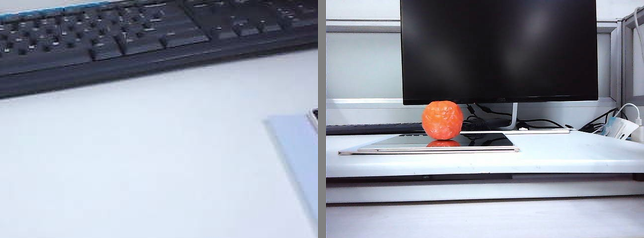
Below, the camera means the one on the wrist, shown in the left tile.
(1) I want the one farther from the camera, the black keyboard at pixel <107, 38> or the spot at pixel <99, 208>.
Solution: black keyboard at pixel <107, 38>
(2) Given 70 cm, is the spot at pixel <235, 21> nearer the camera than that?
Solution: Yes.
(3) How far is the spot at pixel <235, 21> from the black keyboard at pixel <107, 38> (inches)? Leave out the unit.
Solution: 4
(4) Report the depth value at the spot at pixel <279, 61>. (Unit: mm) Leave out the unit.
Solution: 426
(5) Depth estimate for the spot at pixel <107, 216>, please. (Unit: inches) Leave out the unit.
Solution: 11
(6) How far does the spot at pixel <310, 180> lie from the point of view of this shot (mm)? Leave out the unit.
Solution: 295
